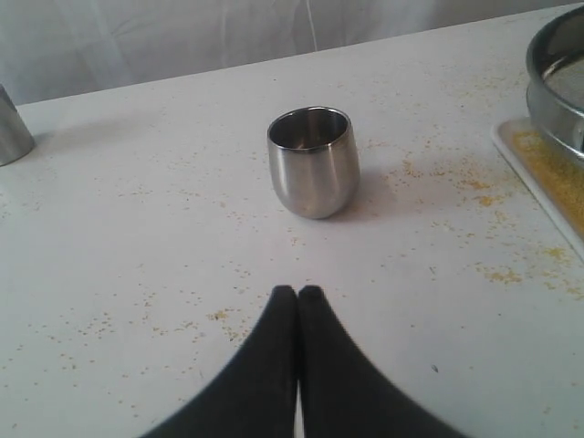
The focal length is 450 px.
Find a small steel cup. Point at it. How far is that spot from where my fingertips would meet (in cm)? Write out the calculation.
Where the fingertips would meet: pixel (296, 318), depth ≈ 12.0 cm
Small steel cup: pixel (305, 161), depth ≈ 33.0 cm
Forward = object depth - fingertip depth = 33.0 - 12.0 = 21.0 cm
Right of the fingertips ≈ 0.9 cm
Down from the fingertips ≈ -5.9 cm
Total distance = √(forward² + right² + down²) = √(21.0² + 0.9² + (-5.9)²) = 21.8 cm
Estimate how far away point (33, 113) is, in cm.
66.7
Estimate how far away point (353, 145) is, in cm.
34.8
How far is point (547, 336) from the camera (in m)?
0.26
